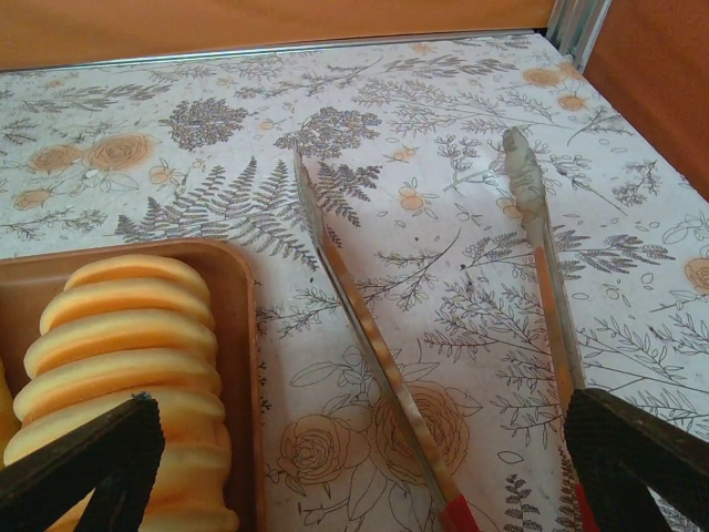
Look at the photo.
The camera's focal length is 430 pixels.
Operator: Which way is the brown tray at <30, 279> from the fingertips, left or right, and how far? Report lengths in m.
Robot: 0.159 meters to the left
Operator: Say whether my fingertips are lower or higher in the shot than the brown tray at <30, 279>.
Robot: lower
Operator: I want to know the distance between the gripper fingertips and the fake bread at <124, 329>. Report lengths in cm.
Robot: around 9.7 centimeters
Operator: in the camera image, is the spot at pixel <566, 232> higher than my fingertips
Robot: yes
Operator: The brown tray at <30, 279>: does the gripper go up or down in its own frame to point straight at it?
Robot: down
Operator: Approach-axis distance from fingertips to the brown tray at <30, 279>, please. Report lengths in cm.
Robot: around 11.0 centimeters
